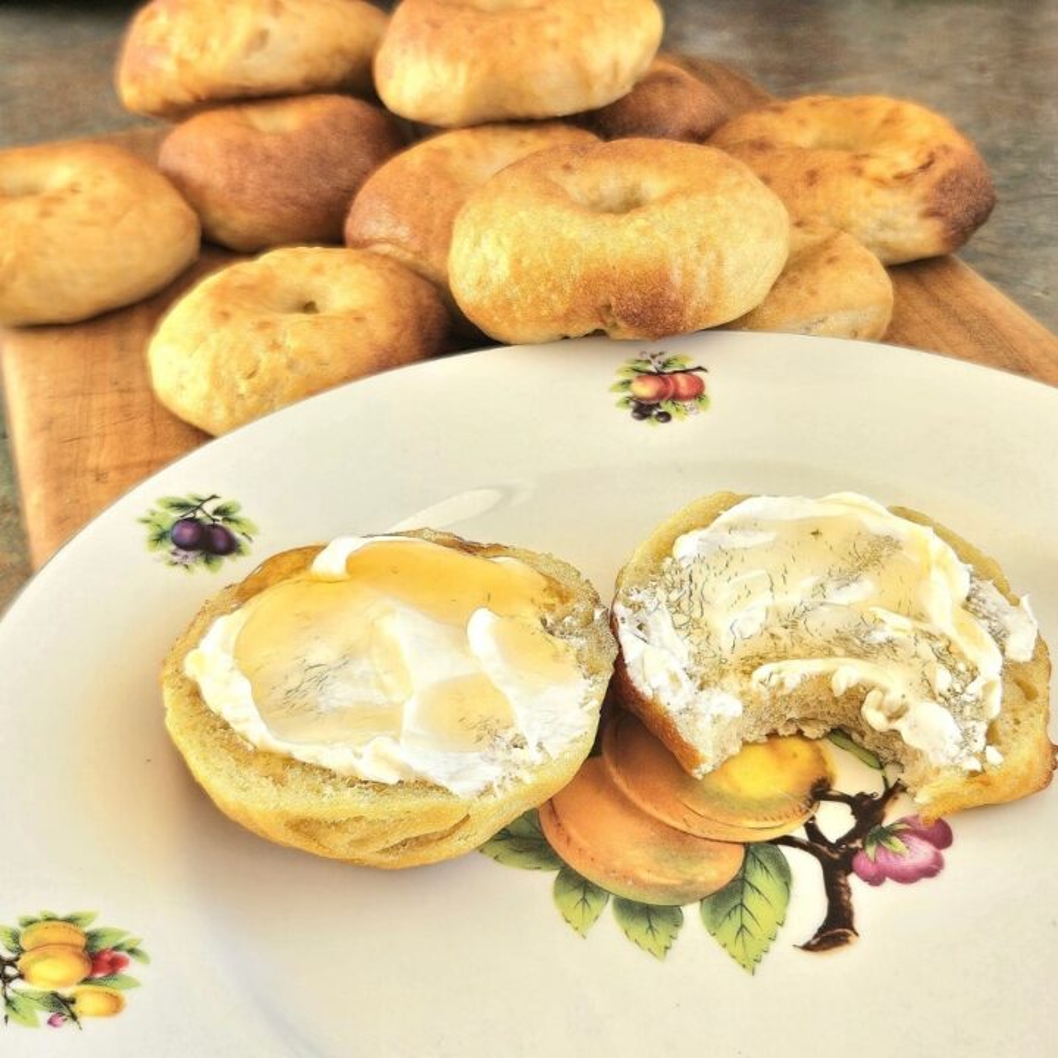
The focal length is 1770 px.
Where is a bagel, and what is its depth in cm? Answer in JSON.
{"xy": [378, 803], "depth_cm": 36.5}
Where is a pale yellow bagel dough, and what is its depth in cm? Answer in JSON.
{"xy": [616, 243], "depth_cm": 47.4}
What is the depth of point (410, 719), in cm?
37.0
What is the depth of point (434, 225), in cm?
55.0
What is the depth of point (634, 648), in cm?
40.1
